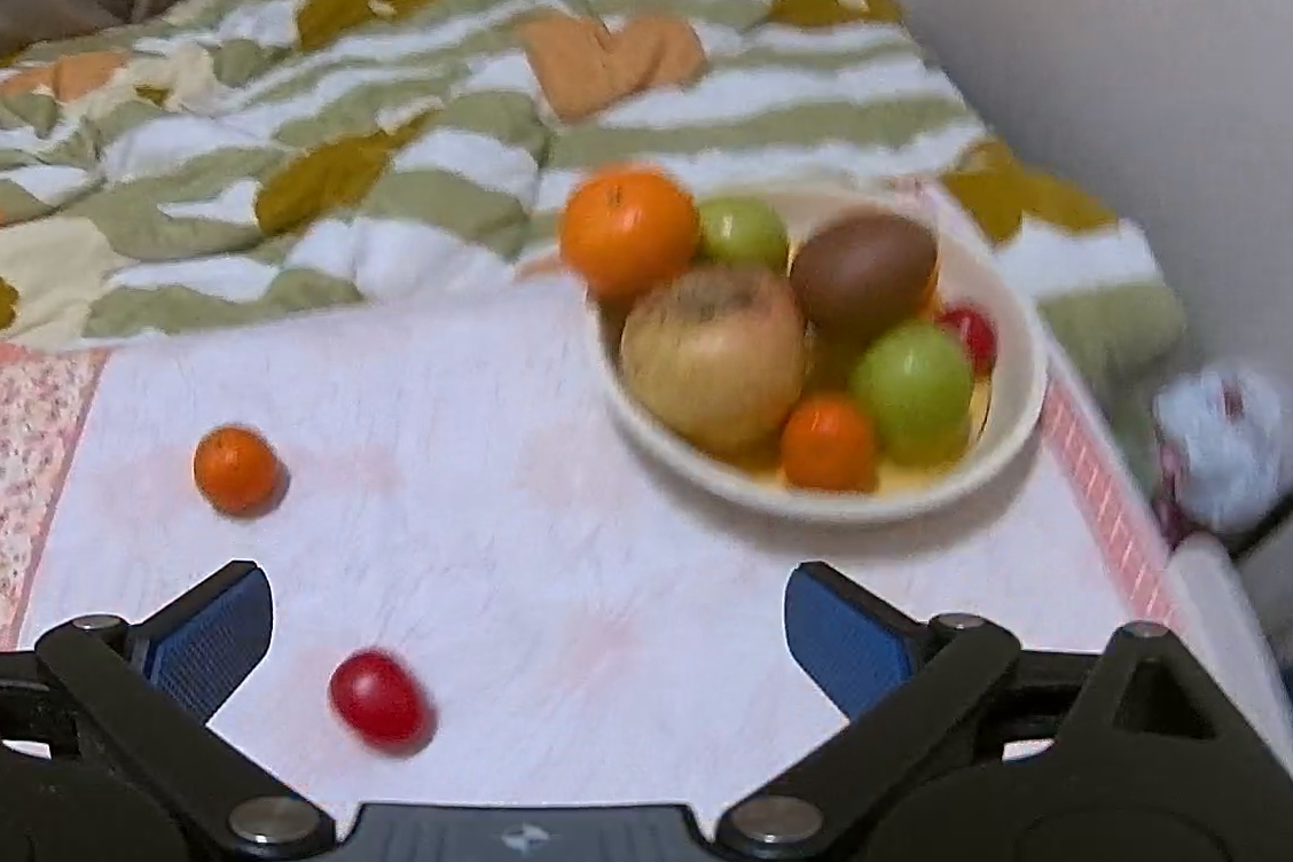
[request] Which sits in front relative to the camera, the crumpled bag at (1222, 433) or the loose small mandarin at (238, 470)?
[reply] loose small mandarin
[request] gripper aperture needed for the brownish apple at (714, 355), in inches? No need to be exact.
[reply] 3
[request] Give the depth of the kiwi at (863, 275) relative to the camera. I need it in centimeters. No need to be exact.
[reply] 30
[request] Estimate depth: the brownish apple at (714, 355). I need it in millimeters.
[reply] 296
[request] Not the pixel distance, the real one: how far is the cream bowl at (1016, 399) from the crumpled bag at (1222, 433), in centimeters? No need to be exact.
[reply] 52
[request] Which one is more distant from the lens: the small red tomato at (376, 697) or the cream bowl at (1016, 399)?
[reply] cream bowl
